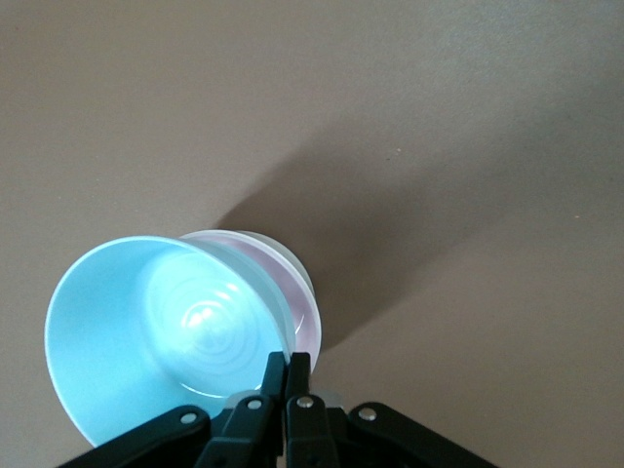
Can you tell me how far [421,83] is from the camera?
0.214m

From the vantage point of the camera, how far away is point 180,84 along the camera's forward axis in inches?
9.37

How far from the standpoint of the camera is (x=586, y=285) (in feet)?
0.729

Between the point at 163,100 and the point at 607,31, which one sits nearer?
the point at 607,31

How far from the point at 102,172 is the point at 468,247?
0.812 ft

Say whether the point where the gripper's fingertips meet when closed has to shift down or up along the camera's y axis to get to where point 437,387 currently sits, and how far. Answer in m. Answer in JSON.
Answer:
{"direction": "down", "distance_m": 0.043}

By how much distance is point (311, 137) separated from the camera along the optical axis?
0.761ft

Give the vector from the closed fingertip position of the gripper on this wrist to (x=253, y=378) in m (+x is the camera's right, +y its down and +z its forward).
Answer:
(-0.022, 0.017, 0.038)

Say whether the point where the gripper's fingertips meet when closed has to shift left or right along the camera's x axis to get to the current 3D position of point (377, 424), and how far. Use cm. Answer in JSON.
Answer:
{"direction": "right", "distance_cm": 2.8}

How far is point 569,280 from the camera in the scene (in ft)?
0.732

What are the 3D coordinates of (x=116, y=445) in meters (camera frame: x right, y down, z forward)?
(-0.052, 0.055, 0.098)

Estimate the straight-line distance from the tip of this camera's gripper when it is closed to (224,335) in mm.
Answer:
51

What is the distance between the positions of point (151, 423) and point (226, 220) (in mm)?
158

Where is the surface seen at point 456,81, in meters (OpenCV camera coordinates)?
(0.080, -0.087, 0.211)

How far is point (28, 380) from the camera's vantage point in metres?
0.313

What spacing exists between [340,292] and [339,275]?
0.040 feet

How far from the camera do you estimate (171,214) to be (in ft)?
0.844

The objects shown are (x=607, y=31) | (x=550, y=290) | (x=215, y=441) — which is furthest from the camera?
(x=550, y=290)

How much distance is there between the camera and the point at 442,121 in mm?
217

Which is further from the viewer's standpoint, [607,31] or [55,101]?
[55,101]

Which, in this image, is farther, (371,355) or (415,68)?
(371,355)

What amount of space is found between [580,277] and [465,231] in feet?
0.237

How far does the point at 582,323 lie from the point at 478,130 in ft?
0.439

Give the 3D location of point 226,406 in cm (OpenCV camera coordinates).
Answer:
(-2.9, 5.7, 12.6)

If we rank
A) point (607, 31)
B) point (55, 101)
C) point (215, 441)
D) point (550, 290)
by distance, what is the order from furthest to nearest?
point (55, 101)
point (550, 290)
point (607, 31)
point (215, 441)

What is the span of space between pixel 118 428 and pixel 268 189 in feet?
0.496

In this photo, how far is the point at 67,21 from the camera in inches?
9.46
